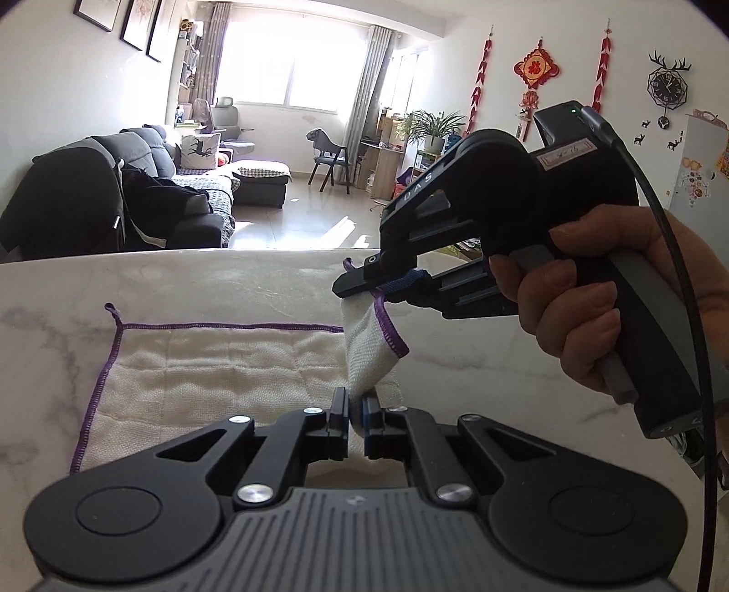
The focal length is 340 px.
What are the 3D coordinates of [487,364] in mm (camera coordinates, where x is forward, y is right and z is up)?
(255, 106, -40)

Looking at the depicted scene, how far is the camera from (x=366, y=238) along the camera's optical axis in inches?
114.74

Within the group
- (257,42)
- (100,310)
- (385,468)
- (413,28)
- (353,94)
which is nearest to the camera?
(385,468)

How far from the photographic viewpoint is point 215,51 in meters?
3.271

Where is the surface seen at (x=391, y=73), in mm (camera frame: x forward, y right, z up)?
(4132, 541, 3613)

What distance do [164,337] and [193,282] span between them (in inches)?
3.26

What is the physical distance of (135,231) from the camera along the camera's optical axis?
33.79 inches

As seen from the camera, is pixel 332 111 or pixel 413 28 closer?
pixel 413 28

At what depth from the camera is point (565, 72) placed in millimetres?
1765

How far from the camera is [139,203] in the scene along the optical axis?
920 mm

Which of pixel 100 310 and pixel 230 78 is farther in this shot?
pixel 230 78

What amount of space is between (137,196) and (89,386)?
1049mm

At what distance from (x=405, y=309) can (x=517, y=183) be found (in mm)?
198

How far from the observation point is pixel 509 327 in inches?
12.55

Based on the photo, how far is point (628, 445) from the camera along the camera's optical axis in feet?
0.619

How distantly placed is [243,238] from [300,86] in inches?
125.39

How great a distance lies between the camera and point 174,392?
17.5cm
